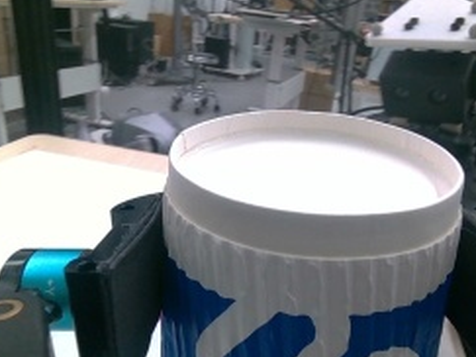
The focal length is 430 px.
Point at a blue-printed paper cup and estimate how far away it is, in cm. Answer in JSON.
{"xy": [310, 208], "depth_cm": 7.3}
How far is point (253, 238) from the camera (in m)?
0.070
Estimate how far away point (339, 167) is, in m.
0.092
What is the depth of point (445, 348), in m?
0.317
